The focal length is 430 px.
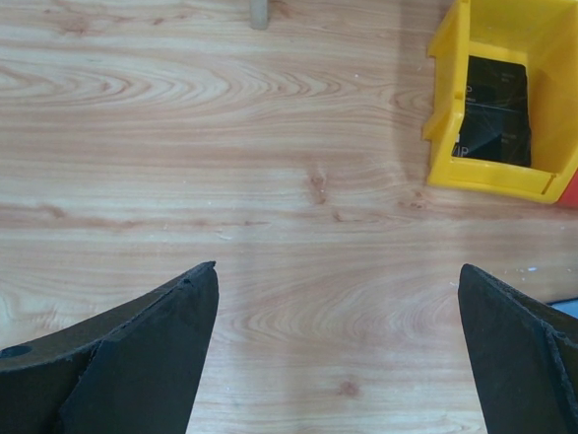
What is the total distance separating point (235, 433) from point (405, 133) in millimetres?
291

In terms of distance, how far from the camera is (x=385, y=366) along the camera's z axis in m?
0.340

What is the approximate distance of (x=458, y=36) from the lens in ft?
1.073

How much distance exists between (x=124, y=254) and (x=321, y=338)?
17.0cm

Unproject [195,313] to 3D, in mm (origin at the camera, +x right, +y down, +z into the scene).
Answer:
(-27, 28, 129)

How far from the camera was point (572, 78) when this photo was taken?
33.6 centimetres

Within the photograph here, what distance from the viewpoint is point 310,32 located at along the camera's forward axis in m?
0.409

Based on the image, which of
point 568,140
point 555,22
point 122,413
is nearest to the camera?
point 122,413

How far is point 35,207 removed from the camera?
360 mm

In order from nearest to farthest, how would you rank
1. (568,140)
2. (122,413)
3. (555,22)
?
(122,413), (568,140), (555,22)

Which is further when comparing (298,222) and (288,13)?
(288,13)

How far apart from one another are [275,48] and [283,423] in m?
0.325

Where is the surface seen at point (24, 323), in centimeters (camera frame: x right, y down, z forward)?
(-19.6, 7.9, 33.9)

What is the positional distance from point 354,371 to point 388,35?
317 millimetres

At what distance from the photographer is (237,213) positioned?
36.5cm

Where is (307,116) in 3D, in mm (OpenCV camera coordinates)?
(18, -91, 388)

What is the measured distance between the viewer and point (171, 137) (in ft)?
1.240

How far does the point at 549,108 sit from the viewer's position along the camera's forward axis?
365 mm

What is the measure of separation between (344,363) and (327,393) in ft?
0.086

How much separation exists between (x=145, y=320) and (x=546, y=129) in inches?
15.47

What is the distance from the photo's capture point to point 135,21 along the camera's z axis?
40.2 cm

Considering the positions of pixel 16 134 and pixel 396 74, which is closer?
pixel 16 134

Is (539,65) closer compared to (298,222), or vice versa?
(298,222)
